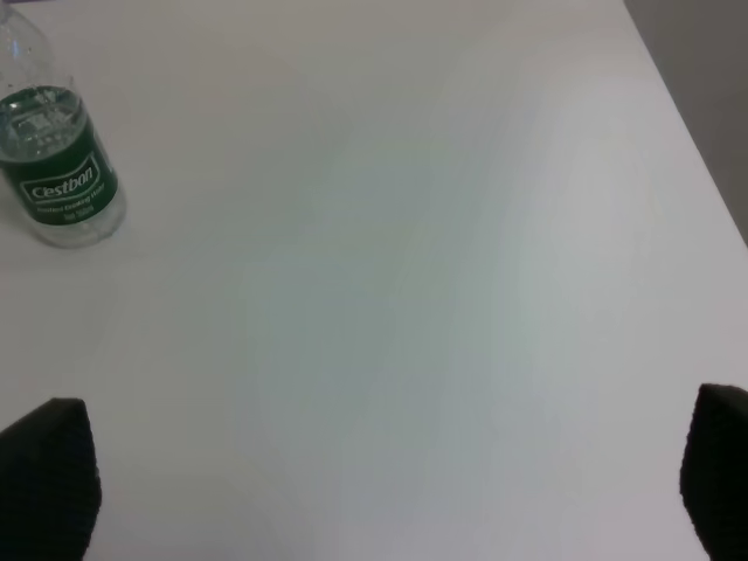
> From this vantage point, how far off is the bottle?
0.285 m
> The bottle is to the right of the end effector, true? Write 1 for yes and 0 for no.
0
